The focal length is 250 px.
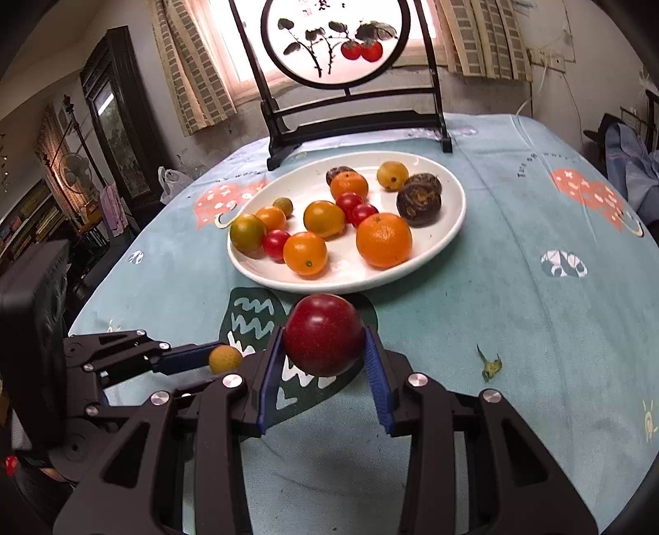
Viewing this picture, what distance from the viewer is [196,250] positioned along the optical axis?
12.82 inches

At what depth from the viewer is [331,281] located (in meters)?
0.213

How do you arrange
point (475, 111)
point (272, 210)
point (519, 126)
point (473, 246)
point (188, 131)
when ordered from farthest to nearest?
point (188, 131)
point (475, 111)
point (519, 126)
point (272, 210)
point (473, 246)

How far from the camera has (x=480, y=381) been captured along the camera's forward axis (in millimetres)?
125

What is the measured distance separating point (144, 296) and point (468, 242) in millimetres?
400

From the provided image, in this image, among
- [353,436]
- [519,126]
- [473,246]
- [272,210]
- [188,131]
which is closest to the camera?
[353,436]

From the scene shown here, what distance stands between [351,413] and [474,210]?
0.766 feet

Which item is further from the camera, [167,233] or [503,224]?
[167,233]

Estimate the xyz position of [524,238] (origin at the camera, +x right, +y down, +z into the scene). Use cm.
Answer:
(18.6, -2.9, 18.3)

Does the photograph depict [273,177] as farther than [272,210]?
Yes

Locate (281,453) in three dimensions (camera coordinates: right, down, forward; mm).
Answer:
(-29, 118, 129)

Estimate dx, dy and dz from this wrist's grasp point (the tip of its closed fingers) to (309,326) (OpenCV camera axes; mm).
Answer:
(-8, -13, -27)

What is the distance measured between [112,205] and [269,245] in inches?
77.26

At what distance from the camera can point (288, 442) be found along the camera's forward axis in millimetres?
134

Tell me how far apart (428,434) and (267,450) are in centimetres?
12.7

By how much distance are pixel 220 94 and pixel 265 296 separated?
3.904 feet

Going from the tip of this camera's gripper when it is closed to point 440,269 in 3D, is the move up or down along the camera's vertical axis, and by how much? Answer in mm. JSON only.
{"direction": "up", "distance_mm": 36}

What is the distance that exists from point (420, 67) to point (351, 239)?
0.981m

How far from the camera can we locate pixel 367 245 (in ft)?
0.644

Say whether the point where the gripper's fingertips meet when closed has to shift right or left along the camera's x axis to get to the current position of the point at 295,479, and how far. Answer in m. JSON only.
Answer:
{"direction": "left", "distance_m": 0.020}

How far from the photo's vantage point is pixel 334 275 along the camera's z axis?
21.7cm

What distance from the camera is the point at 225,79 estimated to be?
2.978ft

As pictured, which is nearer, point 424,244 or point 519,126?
point 424,244

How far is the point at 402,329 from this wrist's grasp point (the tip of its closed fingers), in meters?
0.069

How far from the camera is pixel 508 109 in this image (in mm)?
688

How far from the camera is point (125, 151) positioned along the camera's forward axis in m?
1.135

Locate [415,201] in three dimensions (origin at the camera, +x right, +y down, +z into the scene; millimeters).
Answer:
(84, -63, 222)
